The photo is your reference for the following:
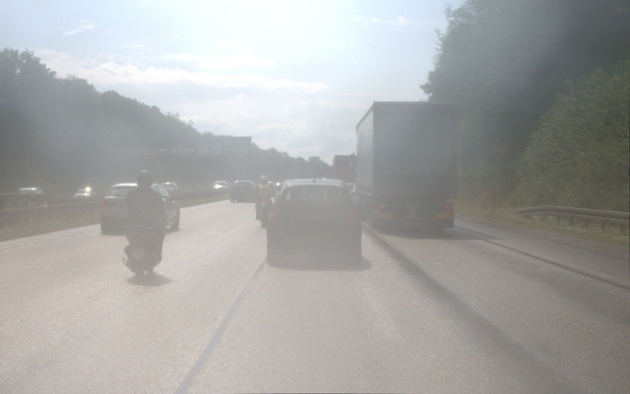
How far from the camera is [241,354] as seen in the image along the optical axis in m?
9.94

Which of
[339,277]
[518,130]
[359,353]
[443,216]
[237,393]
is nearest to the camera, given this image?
[237,393]

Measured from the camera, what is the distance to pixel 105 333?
11014mm

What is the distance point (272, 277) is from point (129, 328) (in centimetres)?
650

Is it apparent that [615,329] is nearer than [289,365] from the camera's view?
No

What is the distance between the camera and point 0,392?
8090 millimetres

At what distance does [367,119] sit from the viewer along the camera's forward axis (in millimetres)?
34205

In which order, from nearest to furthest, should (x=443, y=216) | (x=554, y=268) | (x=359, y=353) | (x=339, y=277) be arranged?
(x=359, y=353) → (x=339, y=277) → (x=554, y=268) → (x=443, y=216)

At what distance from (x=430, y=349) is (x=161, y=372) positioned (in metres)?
2.60

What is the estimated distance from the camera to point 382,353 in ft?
33.1

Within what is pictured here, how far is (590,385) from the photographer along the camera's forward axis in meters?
8.73

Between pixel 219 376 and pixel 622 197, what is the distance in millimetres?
32754

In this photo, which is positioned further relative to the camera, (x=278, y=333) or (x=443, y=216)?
(x=443, y=216)

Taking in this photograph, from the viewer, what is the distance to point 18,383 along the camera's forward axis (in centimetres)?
827

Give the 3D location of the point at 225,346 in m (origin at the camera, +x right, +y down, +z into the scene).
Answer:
(-0.82, 1.43, 10.51)

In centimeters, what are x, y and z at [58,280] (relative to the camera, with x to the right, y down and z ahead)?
(-385, 131, 1703)

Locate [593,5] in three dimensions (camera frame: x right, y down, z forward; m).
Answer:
(16.59, -11.01, 66.46)

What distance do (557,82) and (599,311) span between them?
54.3 m

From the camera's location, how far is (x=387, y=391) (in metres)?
8.34

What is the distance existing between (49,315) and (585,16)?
58.8 m

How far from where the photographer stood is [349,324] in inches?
469

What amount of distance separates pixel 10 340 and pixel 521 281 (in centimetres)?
901

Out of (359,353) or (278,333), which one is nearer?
(359,353)
